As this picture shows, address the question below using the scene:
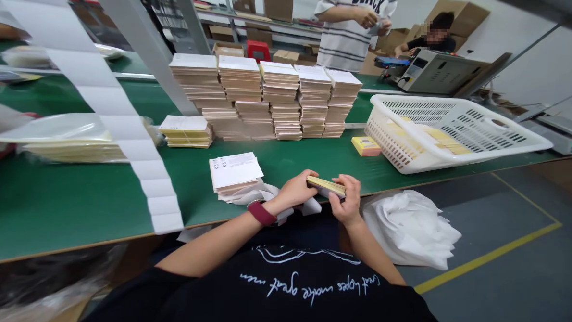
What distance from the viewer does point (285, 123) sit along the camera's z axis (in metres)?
0.441

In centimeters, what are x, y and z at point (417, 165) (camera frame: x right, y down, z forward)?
(36.2, 1.4, 35.5)

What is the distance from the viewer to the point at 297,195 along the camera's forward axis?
0.933ft

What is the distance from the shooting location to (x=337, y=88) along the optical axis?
34.9 cm

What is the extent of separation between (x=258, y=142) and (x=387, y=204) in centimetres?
46.8

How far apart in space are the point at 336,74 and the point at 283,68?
0.126 meters

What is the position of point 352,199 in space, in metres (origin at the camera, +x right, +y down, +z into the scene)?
(0.133, 0.102, 0.281)

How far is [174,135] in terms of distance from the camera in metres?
0.422

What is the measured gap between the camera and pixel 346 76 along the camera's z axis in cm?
35.7

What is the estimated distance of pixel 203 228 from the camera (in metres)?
0.399

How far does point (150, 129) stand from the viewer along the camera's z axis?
1.443 feet

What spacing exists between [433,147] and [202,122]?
1.855 ft

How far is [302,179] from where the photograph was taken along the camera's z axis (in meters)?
0.317

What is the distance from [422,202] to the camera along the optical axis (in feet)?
1.249

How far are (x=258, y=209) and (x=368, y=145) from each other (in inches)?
16.52

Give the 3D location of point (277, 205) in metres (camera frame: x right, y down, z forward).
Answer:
(-0.014, 0.106, 0.277)
